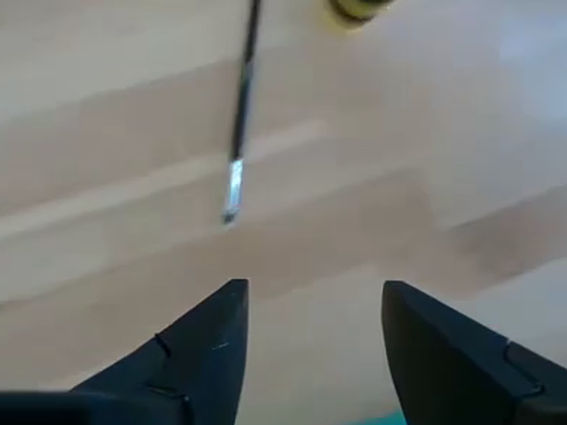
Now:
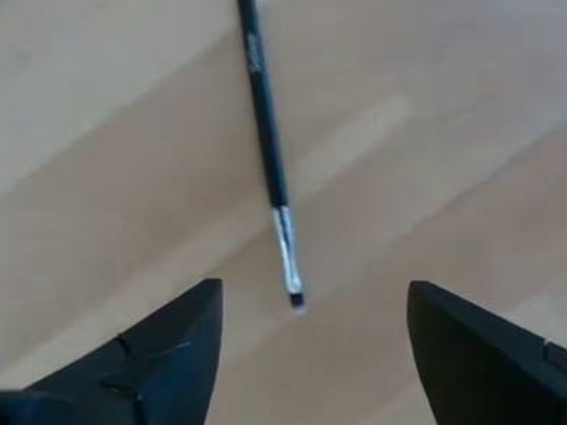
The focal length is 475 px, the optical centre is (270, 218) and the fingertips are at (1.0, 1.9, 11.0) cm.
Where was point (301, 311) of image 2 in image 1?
[229, 226]
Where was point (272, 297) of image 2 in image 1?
[211, 215]
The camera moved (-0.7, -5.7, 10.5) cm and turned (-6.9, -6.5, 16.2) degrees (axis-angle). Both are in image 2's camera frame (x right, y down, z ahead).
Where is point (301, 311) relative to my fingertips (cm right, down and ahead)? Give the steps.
Match in image 1: (229, 226)
Lens distortion: small
With the camera's turn undone = (229, 226) rotated by (6.9, 6.5, -16.2) degrees = (278, 173)
Disparity in y = 173 - 311 = -138 px
Pixels from centre = 173 - 218 = -45 px
Depth = (focal length * move down - pixels from centre * move ahead) / disparity = (475 * (-5.7) - (-45) * 10.5) / (-138) = (-2707.5 - (-472.5)) / (-138) = -2235 / (-138) = 16.2 cm
Right of the camera = (x - centre x) * depth / focal length = (301 - 270) * 16.2 / 475 = 1.1 cm
Down from the camera = (y - centre y) * depth / focal length = (311 - 218) * 16.2 / 475 = 3.2 cm
Offset = (right, down, depth) - fingertips = (1.1, 3.2, 16.2) - (1.0, 1.9, 11.0) = (0.1, 1.3, 5.2) cm
Would closing now pinch that exact spot? no
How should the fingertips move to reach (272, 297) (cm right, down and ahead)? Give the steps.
Match in image 1: (211, 215)
Lens distortion: small
With the camera's turn undone = (211, 215) rotated by (6.9, 6.5, -16.2) degrees = (258, 167)
Disparity in y = 167 - 297 = -130 px
Pixels from centre = 167 - 218 = -51 px
Depth = (focal length * move down - pixels from centre * move ahead) / disparity = (475 * (-5.7) - (-51) * 10.5) / (-130) = (-2707.5 - (-535.5)) / (-130) = -2172 / (-130) = 16.7 cm
Right of the camera = (x - centre x) * depth / focal length = (272 - 270) * 16.7 / 475 = 0.1 cm
Down from the camera = (y - centre y) * depth / focal length = (297 - 218) * 16.7 / 475 = 2.8 cm
Offset = (right, down, depth) - fingertips = (0.1, 2.8, 16.7) - (1.0, 1.9, 11.0) = (-0.9, 0.9, 5.7) cm
Would closing now pinch that exact spot? no
